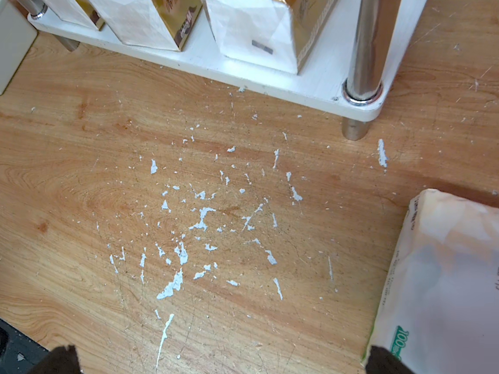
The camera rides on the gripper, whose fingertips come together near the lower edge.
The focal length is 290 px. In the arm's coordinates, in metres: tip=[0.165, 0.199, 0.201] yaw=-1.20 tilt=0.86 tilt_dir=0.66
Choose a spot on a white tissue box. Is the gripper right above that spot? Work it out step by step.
White tissue box: pixel (481, 286)
Where the gripper would land: (292, 332)
Offset right in the image ≈ 0.128 m
Offset up in the image ≈ 0.032 m
Image right, in the arm's axes = (cos(yaw), sin(yaw)) = (cos(-1.20), sin(-1.20)) = (0.362, -0.932)
Image up, in the arm's axes = (-sin(yaw), cos(yaw)) = (0.932, 0.362)
Move = offset right · image right + offset up · image up = 0.128 · (0.362, -0.932) + 0.032 · (0.932, 0.362) = (0.076, -0.108) m
New position = tip + move = (0.165, 0.199) + (0.076, -0.108) = (0.241, 0.091) m
Distance to move = √(0.076² + (-0.108)²) = 0.132 m
Lined up (within 0.02 m)? 0.132 ≥ 0.02, so no
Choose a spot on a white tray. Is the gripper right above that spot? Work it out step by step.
White tray: pixel (310, 89)
Where the gripper would land: (292, 332)
Offset right in the image ≈ 0.037 m
Offset up in the image ≈ 0.188 m
Image right, in the arm's axes = (cos(yaw), sin(yaw)) = (cos(-1.20), sin(-1.20)) = (0.362, -0.932)
Image up, in the arm's axes = (-sin(yaw), cos(yaw)) = (0.932, 0.362)
Move = offset right · image right + offset up · image up = 0.037 · (0.362, -0.932) + 0.188 · (0.932, 0.362) = (0.189, 0.034) m
New position = tip + move = (0.165, 0.199) + (0.189, 0.034) = (0.354, 0.233) m
Distance to move = √(0.189² + 0.034²) = 0.192 m
Lined up (within 0.02 m)? 0.192 ≥ 0.02, so no
